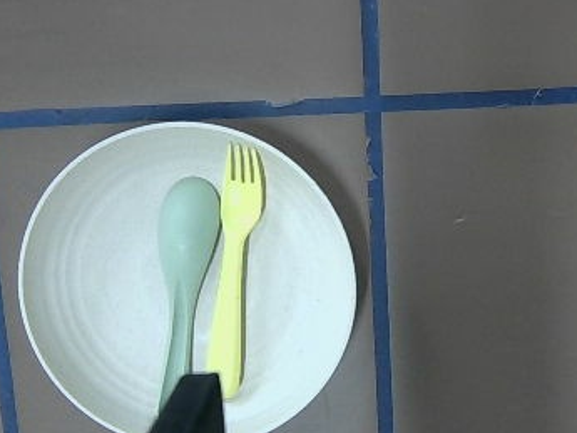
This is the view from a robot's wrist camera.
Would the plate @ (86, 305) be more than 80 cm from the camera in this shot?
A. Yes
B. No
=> B
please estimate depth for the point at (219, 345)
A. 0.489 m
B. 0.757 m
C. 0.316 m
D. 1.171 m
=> A
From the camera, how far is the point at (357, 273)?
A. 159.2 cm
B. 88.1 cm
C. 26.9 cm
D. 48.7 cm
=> D
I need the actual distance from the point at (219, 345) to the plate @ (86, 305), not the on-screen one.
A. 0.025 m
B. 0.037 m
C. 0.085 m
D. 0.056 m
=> C
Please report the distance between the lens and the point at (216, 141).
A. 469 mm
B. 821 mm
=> A
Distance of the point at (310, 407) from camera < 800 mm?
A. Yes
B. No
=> A
